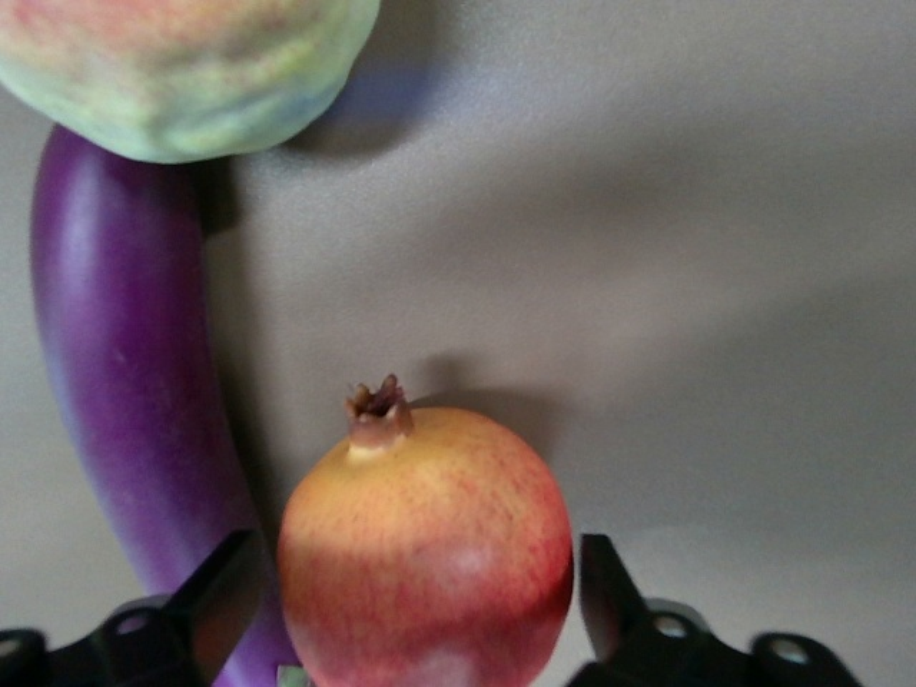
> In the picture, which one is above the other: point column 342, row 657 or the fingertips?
the fingertips
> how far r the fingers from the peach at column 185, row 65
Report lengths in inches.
5.3 inches
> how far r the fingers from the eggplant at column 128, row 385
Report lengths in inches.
3.6 inches
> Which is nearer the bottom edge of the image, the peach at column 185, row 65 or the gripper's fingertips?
the gripper's fingertips
